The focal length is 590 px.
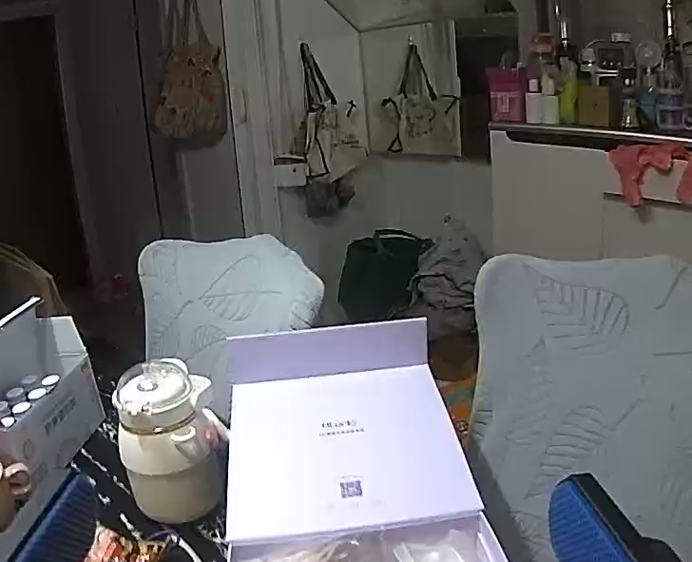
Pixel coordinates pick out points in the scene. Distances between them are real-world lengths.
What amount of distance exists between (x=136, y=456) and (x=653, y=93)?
5.535 ft

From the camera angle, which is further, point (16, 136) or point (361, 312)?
point (16, 136)

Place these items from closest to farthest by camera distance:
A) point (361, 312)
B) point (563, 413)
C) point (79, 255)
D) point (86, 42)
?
1. point (563, 413)
2. point (361, 312)
3. point (86, 42)
4. point (79, 255)

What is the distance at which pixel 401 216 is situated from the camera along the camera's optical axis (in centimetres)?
253.5

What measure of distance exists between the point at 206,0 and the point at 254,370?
1862 millimetres

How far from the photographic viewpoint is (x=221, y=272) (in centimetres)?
86.2

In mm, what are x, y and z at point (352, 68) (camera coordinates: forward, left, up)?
(2307, -32, 878)

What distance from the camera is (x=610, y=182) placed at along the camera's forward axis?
1.494 meters

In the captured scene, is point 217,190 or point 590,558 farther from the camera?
point 217,190

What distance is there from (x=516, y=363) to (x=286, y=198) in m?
1.606

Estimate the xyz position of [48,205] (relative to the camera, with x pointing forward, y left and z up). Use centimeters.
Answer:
(352.8, 197.8, 52.2)

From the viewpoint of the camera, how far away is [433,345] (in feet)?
7.021

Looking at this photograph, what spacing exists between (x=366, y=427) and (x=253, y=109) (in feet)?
5.477

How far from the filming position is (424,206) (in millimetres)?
2448

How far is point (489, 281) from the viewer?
0.702m

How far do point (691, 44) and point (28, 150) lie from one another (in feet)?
12.042

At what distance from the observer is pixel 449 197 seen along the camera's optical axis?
236.3 centimetres

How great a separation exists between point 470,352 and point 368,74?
1.234 meters

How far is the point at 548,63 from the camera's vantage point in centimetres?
170.8

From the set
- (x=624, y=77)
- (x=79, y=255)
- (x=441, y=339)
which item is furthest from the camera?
(x=79, y=255)

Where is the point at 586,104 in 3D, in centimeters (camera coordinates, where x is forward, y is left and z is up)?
(155.4, -70.4, 52.1)

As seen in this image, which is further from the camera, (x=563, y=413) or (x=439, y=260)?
(x=439, y=260)

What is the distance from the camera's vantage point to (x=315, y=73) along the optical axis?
2.173 meters
